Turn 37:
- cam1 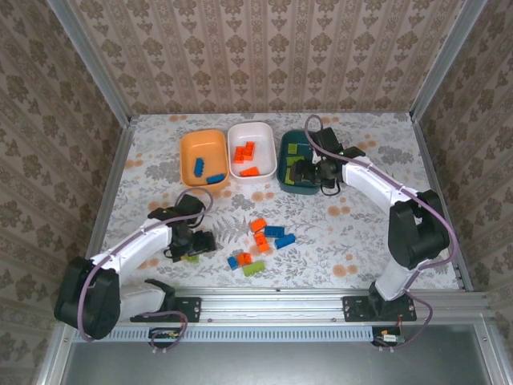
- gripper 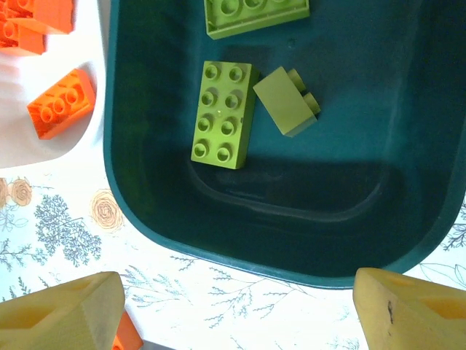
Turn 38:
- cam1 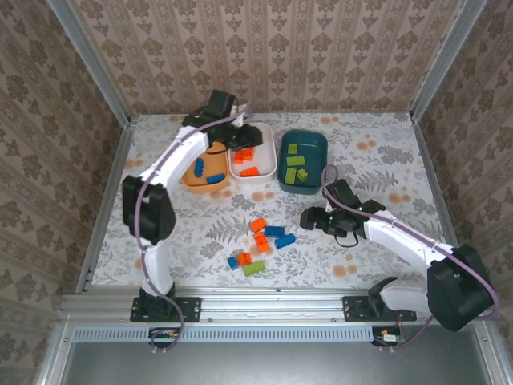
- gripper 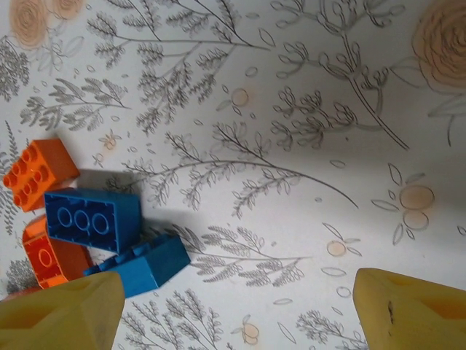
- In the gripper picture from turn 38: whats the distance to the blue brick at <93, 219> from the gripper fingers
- 11.9 cm
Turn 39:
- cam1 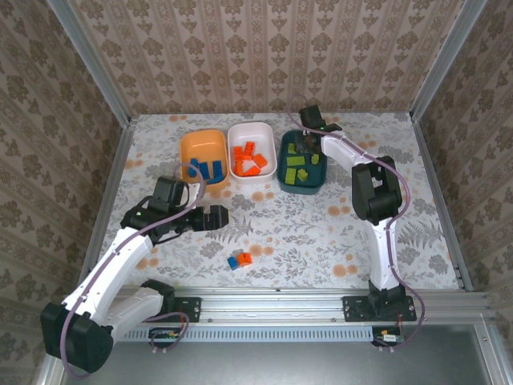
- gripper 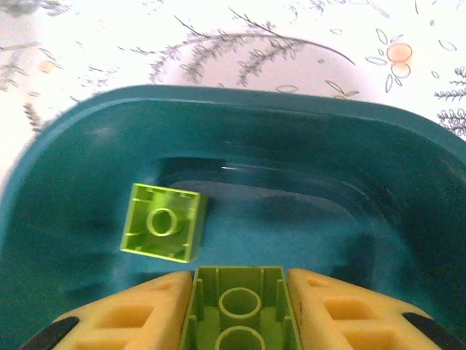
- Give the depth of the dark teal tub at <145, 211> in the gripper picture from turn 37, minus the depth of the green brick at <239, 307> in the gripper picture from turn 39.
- 6.4 cm
